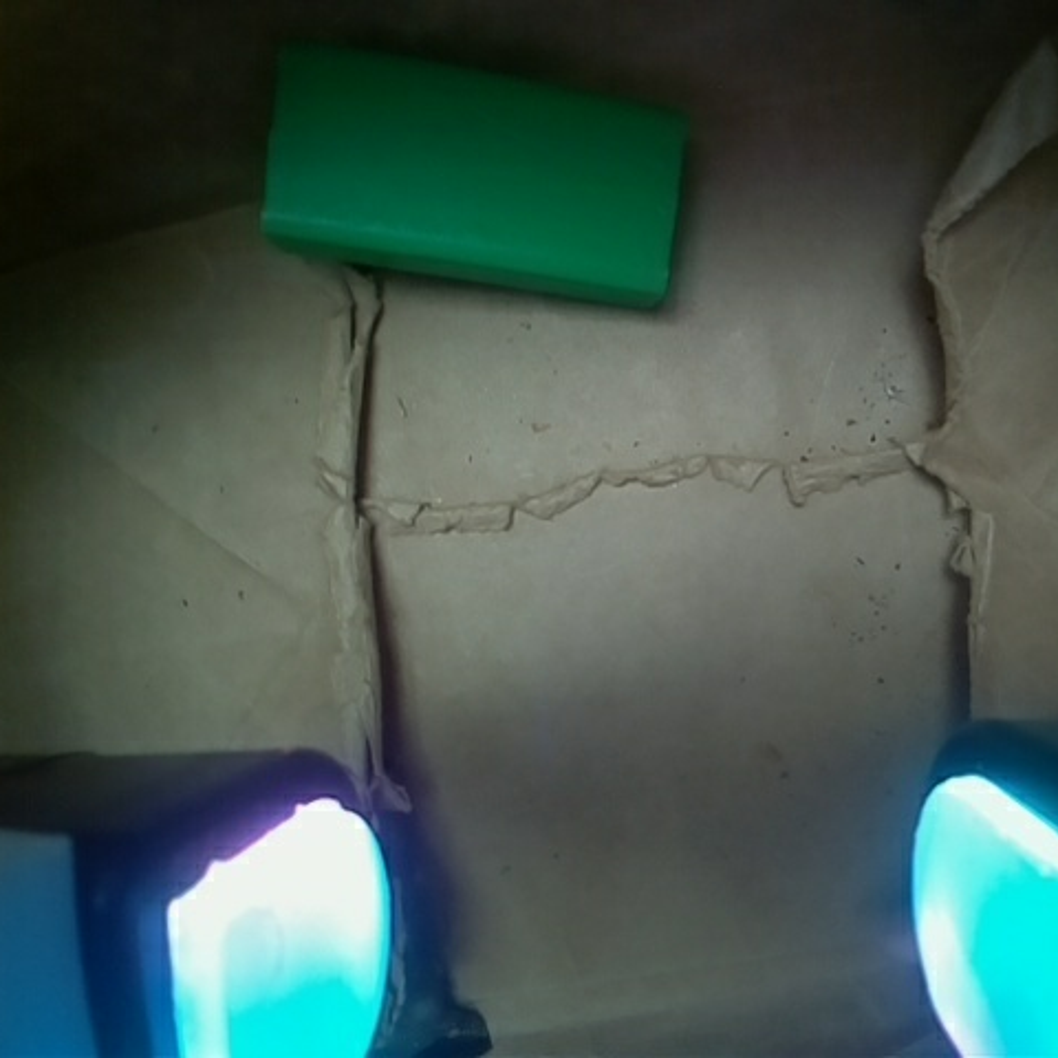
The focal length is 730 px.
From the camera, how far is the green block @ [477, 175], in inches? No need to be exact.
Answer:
5 inches
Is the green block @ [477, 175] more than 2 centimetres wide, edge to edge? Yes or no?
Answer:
Yes
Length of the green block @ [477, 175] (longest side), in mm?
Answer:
67 millimetres
